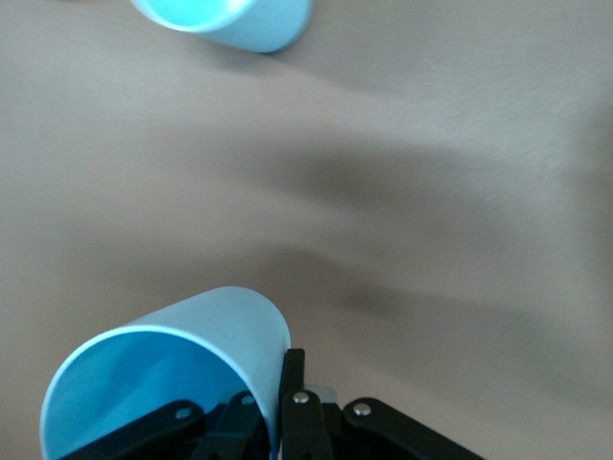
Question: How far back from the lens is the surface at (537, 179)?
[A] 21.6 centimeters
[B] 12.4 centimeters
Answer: A

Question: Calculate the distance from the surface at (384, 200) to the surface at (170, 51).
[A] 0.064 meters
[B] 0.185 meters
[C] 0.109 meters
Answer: B

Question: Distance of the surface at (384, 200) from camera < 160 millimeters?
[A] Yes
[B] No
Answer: B

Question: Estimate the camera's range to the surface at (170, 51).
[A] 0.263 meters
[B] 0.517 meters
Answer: A

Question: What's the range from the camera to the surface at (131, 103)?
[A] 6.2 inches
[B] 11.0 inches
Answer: B

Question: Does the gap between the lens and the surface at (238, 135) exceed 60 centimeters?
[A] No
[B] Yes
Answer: A

